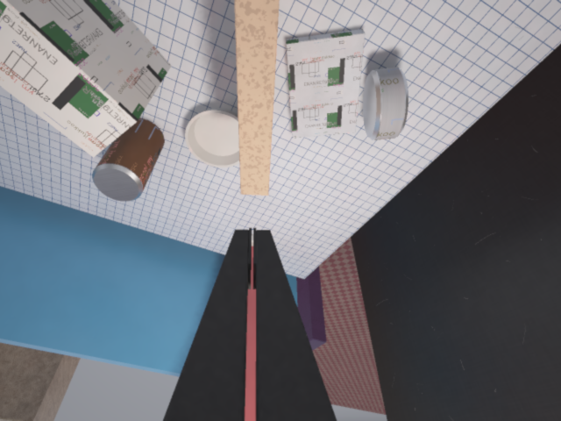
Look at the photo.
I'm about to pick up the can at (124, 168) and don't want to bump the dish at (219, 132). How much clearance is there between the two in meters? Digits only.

0.04

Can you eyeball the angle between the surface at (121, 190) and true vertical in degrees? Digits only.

90

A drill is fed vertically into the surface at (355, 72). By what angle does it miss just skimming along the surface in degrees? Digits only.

90

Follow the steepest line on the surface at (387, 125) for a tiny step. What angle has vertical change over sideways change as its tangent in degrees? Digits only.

6

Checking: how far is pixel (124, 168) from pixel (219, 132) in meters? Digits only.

0.16

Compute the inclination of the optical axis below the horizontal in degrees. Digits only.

44

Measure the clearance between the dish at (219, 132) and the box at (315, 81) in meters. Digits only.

0.06

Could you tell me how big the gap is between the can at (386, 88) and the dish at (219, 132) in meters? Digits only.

0.16

